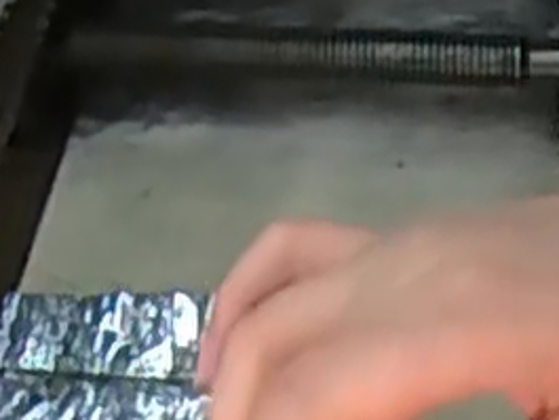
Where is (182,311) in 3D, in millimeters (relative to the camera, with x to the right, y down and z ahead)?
(-33, 34, 488)

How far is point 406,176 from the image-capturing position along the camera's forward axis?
53.9 cm

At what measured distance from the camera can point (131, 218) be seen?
0.539 meters

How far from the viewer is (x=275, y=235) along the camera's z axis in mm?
309

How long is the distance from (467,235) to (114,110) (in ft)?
1.035

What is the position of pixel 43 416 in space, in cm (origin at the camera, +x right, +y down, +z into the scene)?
(-7.9, 6.9, 47.6)

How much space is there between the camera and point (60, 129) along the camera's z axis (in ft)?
1.867

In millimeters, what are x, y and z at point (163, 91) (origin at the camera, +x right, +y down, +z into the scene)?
(-46, -46, 560)

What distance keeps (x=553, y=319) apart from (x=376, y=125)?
29.8 centimetres

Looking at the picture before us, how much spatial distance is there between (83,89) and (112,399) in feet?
0.454

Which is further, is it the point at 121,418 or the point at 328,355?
the point at 121,418

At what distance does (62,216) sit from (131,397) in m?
0.096

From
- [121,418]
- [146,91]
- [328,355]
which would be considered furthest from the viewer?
[146,91]

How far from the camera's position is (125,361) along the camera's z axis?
0.485m

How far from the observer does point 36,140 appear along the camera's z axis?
56.9 centimetres

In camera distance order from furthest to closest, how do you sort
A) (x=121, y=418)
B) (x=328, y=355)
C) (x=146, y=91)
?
1. (x=146, y=91)
2. (x=121, y=418)
3. (x=328, y=355)

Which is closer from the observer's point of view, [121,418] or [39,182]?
[121,418]

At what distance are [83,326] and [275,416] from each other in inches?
9.86

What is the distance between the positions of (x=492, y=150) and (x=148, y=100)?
0.442 feet

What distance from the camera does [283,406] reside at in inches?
9.94

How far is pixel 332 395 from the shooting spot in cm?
25.1

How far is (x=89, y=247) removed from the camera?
1.745ft
